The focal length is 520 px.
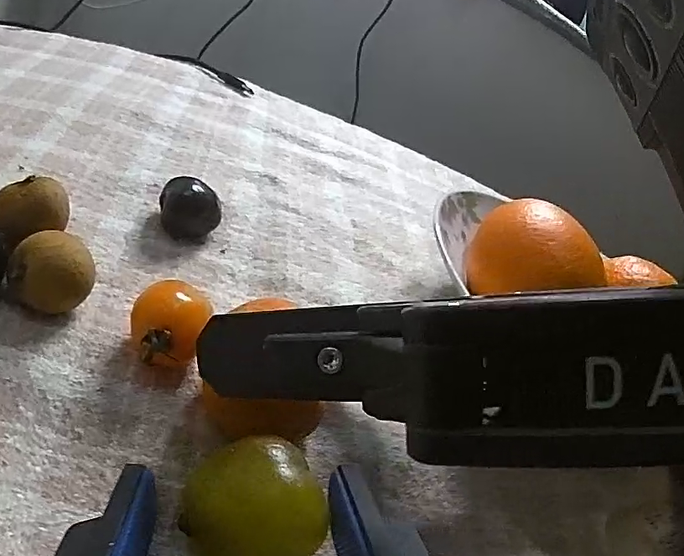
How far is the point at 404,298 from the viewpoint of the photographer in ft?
0.755

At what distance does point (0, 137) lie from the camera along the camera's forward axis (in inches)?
7.31

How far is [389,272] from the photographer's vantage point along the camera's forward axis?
241mm

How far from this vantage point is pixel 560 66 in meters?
0.619

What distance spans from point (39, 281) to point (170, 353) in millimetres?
43

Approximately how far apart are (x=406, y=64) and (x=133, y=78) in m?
0.407

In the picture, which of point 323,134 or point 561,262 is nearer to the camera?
point 561,262

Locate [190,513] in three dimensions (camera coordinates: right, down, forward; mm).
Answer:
(-32, 51, 101)

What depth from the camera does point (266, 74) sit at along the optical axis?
0.590m

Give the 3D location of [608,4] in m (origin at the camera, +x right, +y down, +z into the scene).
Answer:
(0.075, -0.074, 0.112)

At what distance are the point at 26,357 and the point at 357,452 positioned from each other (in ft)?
0.326

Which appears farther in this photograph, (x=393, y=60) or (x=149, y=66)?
(x=393, y=60)

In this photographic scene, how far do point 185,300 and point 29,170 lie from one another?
0.105 metres

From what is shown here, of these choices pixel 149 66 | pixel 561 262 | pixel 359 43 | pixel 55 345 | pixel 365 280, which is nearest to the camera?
pixel 55 345

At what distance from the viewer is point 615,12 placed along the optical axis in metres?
0.109

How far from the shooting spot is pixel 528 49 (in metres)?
0.602

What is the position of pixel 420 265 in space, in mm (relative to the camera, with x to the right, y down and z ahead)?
(40, -7, 261)

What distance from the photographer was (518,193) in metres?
0.743

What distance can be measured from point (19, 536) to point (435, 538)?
114 millimetres

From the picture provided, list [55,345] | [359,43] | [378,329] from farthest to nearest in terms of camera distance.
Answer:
[359,43] > [55,345] > [378,329]

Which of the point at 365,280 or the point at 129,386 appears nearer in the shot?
the point at 129,386

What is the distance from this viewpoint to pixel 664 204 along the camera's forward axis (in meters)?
0.776

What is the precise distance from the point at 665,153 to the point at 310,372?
0.368 ft
